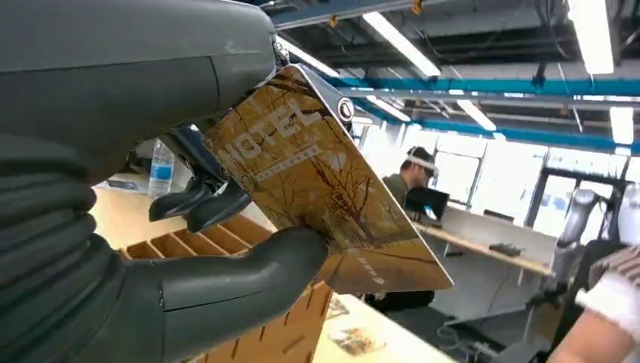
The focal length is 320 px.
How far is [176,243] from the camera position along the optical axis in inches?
14.65

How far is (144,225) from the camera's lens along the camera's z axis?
78.8cm

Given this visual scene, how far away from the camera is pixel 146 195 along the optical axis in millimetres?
1099

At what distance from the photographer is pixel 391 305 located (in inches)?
75.05
